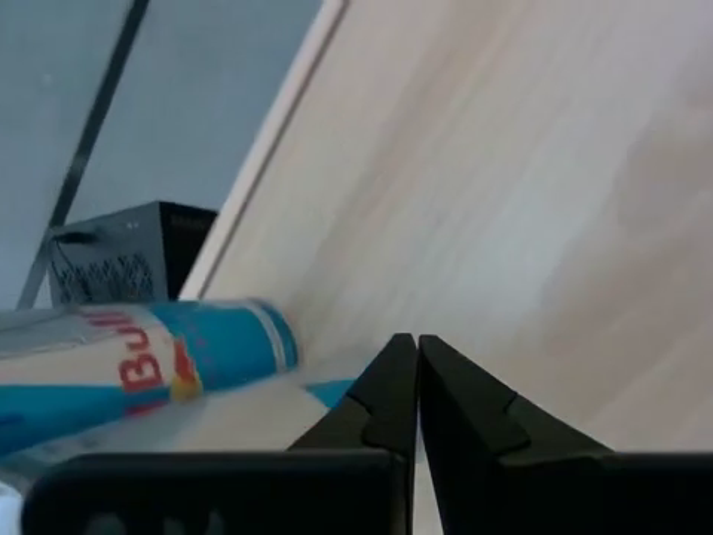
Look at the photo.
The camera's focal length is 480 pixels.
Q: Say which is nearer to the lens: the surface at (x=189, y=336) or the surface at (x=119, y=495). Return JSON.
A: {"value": "surface at (x=119, y=495)"}
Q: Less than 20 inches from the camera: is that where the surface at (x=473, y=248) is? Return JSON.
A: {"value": true}
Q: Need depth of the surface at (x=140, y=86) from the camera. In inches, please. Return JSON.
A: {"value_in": 58.1}
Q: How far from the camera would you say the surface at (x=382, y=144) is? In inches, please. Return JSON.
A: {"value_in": 7.4}
